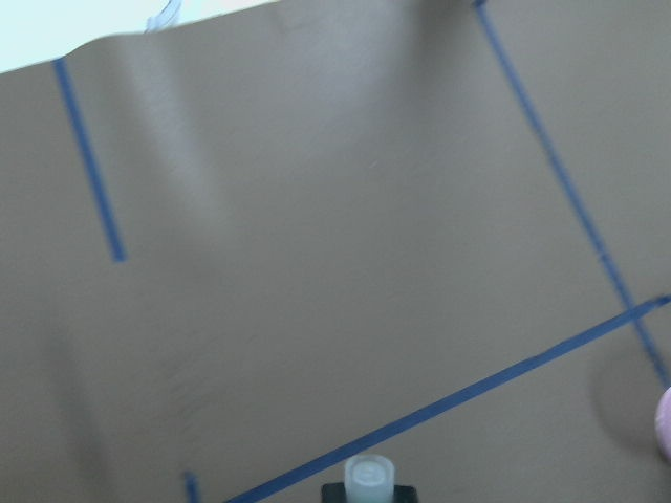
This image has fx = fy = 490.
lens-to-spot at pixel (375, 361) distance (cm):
42.0
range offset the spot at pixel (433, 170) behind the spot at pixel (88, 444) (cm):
13.7
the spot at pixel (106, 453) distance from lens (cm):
35.8
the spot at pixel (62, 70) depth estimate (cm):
44.8
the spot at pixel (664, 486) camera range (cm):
43.3
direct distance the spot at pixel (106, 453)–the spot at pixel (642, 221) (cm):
55.8
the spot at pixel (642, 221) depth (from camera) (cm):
52.6
